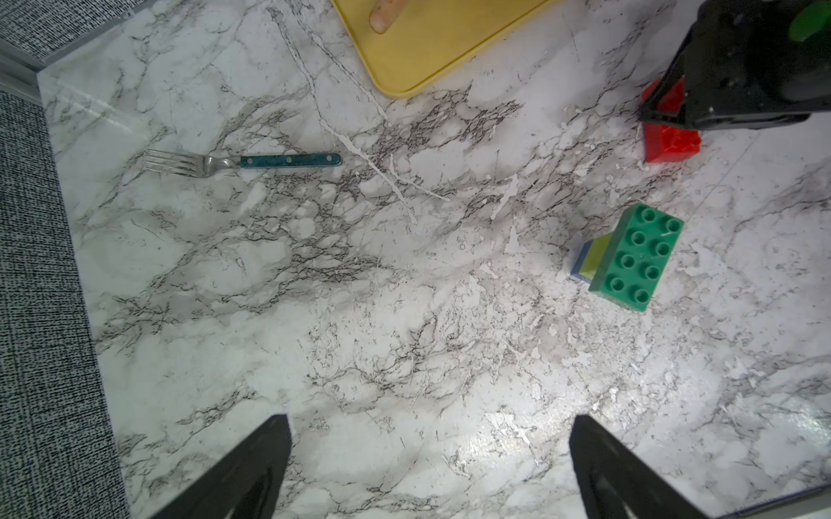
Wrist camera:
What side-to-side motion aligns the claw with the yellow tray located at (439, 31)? 1.6 centimeters to the right
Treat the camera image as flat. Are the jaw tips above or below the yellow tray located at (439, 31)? below
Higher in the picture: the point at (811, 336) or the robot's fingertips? the point at (811, 336)
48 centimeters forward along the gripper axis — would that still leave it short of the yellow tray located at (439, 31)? no
